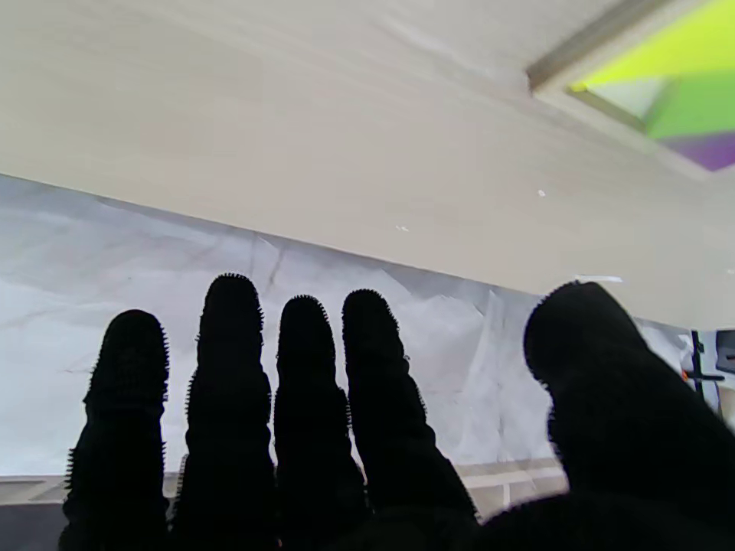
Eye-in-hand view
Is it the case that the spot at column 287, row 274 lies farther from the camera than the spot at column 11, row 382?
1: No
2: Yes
2
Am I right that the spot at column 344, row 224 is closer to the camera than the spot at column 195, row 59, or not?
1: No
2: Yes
1
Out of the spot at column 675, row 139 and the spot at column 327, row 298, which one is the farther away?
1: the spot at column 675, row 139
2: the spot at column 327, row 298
2
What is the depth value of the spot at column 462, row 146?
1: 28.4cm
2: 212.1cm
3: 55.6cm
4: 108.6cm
1
